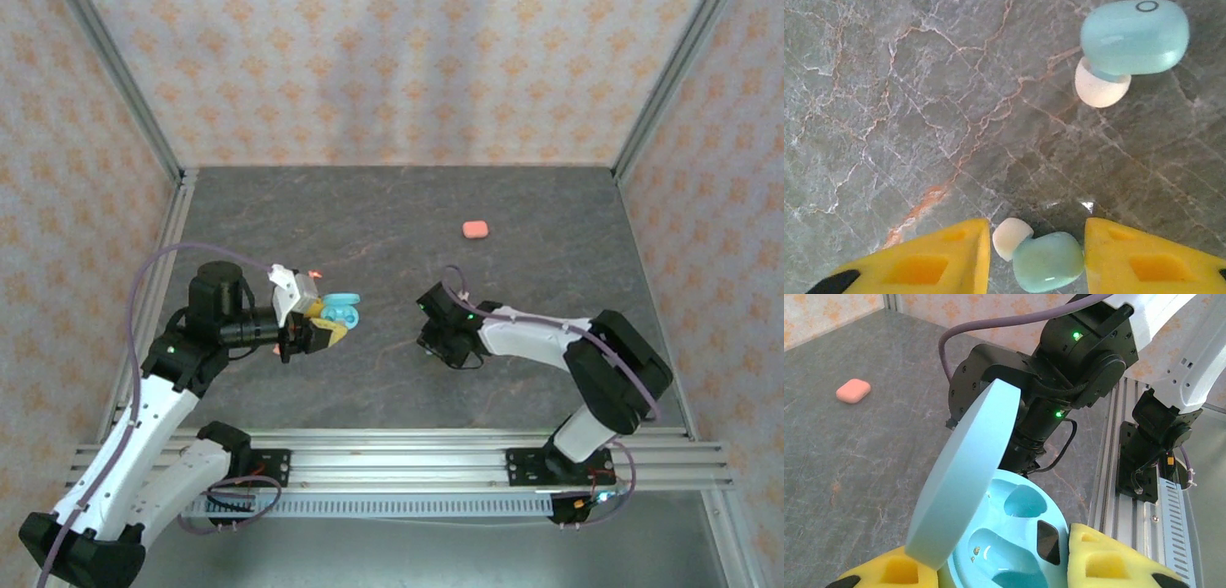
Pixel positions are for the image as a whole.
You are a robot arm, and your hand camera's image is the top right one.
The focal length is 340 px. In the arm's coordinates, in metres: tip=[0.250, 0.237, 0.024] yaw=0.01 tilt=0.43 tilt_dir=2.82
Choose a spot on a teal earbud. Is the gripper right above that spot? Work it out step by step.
Teal earbud: at (1050, 262)
Where the gripper would land: (1048, 217)
Offset right in the picture ≈ 0.004 m
Offset up in the picture ≈ -0.008 m
Picture right, in the arm's axes = (cos(yaw), sin(yaw)) = (cos(0.01), sin(0.01)) = (1.000, 0.010)
Picture up, in the arm's axes = (-sin(yaw), cos(yaw)) = (-0.010, 1.000)
Move = offset right × picture right + offset up × picture up = 0.004 × (1.000, 0.010) + (-0.008) × (-0.010, 1.000) = (0.004, -0.008) m
Target = tip + move = (0.250, 0.237) + (0.004, -0.008) = (0.254, 0.229) m
Distance to move = √(0.004² + (-0.008)²) = 0.009 m
Lined up (within 0.02 m)? 0.009 < 0.02, so yes
